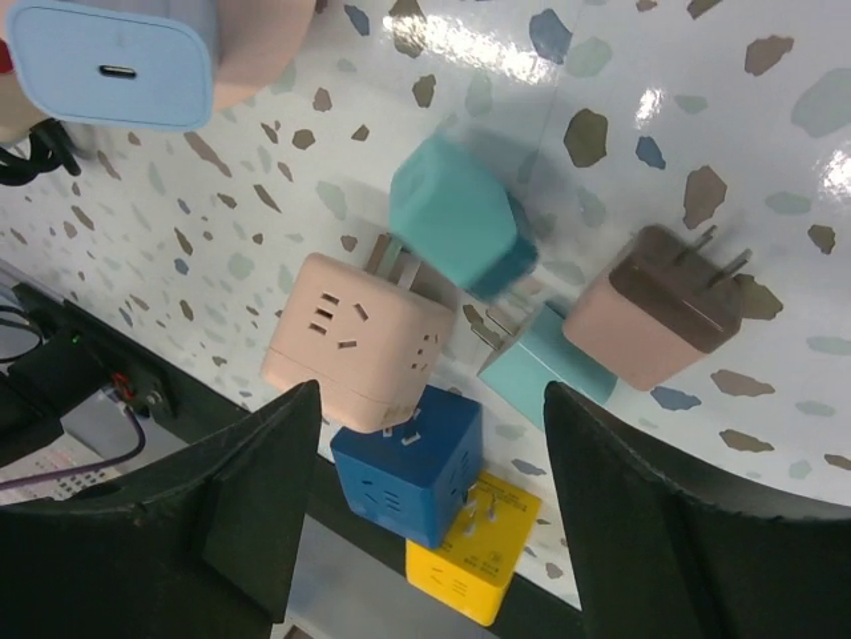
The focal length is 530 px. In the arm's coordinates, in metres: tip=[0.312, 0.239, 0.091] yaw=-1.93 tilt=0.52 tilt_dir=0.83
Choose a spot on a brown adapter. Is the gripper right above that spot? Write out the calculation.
Brown adapter: pixel (662, 306)
Going straight down, the gripper lands at: (533, 253)
Offset right in the picture ~ 0.051 m
Offset up in the picture ~ 0.011 m, ignoring height (the point only appears below the landing spot because of the viewpoint)
Picture right, in the arm's axes = (cos(yaw), sin(yaw)) = (cos(-1.93), sin(-1.93)) = (-0.352, -0.936)
Picture up, in the arm's axes = (-sin(yaw), cos(yaw)) = (0.936, -0.352)
Move = offset right * picture right + offset up * picture up = 0.051 * (-0.352, -0.936) + 0.011 * (0.936, -0.352) = (-0.008, -0.052) m
Target = tip + move = (0.312, 0.239) + (-0.008, -0.052) = (0.304, 0.187) m
Distance to move = sqrt((-0.008)**2 + (-0.052)**2) = 0.053 m
Lined up (within 0.02 m)? 0.053 >= 0.02, so no
